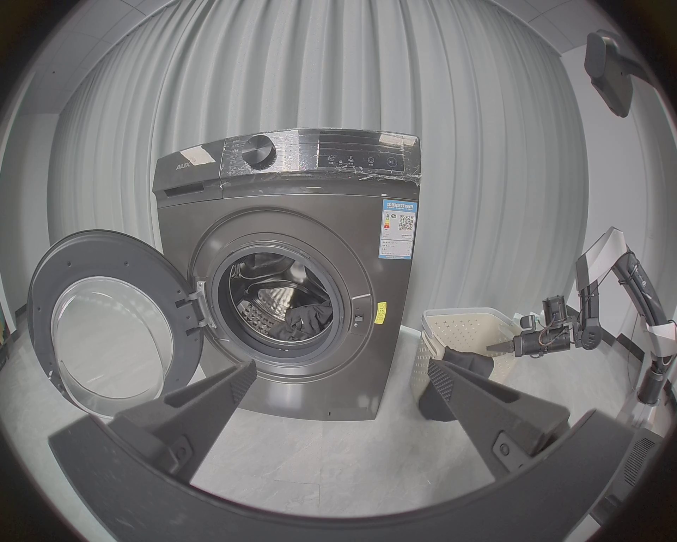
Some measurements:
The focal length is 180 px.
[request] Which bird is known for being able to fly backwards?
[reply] The hummingbird
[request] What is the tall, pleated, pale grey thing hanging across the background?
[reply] A curtain
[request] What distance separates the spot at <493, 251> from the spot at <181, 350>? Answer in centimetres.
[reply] Somewhere around 146.1 cm.
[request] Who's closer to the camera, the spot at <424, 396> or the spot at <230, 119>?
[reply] Looks like the spot at <424, 396>.
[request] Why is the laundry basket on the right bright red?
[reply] The basket isn't red; it's a pale cream or off-white colour.
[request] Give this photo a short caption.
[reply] Robot gripper facing an open washing machine
